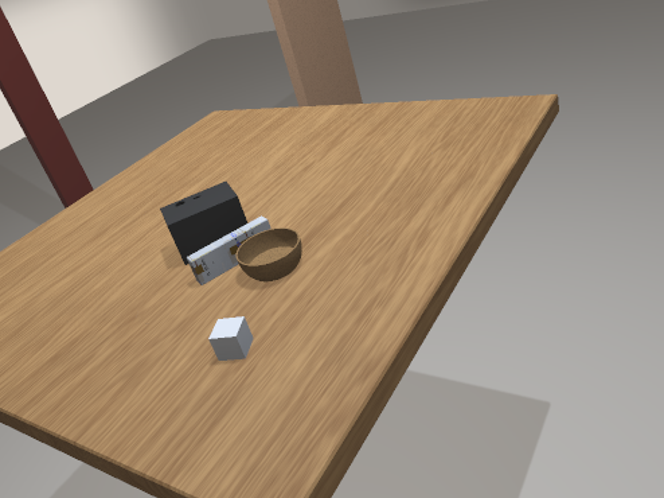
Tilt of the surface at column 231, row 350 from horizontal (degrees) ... 90°
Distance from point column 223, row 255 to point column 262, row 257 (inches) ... 2in
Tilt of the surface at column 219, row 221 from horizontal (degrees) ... 90°
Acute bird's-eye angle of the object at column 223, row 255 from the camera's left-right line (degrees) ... 35°
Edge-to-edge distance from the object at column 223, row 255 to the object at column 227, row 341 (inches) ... 5in
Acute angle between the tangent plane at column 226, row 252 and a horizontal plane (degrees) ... 89°
